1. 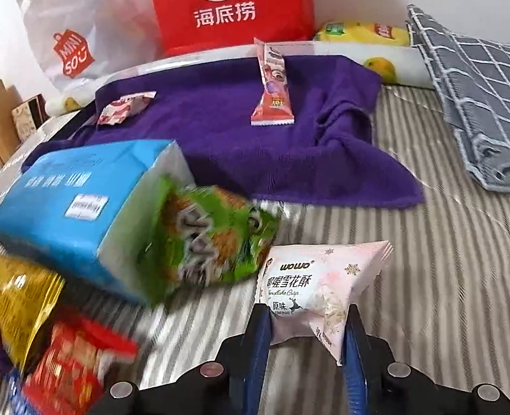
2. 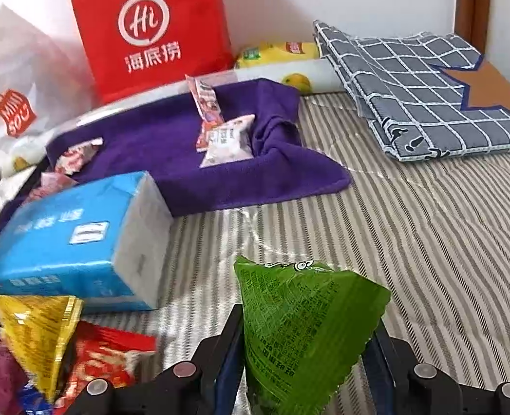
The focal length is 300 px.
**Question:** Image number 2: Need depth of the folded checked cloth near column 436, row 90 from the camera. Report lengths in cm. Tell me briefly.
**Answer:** 30.6 centimeters.

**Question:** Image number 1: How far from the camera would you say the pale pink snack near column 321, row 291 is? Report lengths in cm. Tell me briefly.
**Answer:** About 11.1 centimeters.

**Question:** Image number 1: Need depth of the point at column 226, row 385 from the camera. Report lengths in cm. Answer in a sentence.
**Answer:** Its depth is about 7.3 centimeters.

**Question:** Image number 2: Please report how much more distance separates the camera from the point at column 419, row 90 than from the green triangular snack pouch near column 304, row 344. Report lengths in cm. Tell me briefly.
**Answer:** 23.4 centimeters farther.

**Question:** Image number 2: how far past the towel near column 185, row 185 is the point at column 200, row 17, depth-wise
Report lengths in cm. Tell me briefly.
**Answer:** Around 13.5 centimeters deeper.

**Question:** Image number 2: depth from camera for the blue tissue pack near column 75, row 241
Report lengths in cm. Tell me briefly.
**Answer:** Looks like 15.9 centimeters.

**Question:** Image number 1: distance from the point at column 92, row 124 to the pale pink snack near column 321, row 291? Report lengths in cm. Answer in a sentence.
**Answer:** My estimate is 36.7 centimeters.

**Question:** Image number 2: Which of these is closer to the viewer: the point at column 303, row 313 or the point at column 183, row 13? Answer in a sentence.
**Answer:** The closer one is the point at column 303, row 313.

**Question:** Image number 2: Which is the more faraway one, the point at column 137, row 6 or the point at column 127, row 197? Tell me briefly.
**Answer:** Looks like the point at column 137, row 6.

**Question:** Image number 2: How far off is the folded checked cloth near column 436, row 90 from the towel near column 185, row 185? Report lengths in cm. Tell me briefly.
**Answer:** roughly 31.3 centimeters

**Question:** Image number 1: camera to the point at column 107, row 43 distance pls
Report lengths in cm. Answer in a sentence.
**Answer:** I'd say 39.3 centimeters.

